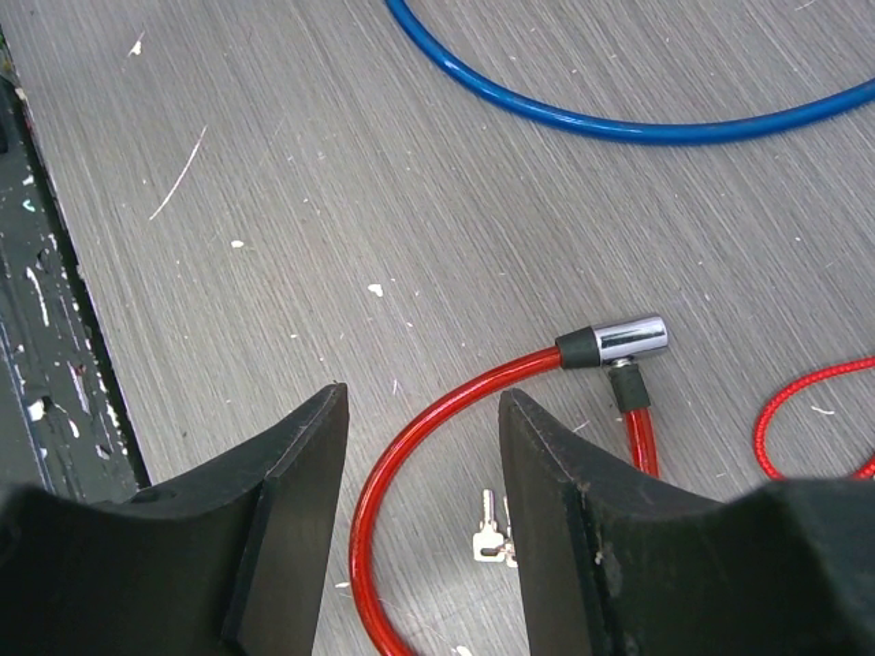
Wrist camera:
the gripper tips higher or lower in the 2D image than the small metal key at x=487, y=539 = higher
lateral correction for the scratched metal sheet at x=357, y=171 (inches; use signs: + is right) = -1.9
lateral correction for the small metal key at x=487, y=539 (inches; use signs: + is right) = 1.4
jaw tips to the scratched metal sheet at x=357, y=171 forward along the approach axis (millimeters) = 240
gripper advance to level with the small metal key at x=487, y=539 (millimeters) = 28
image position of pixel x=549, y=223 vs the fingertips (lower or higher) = higher
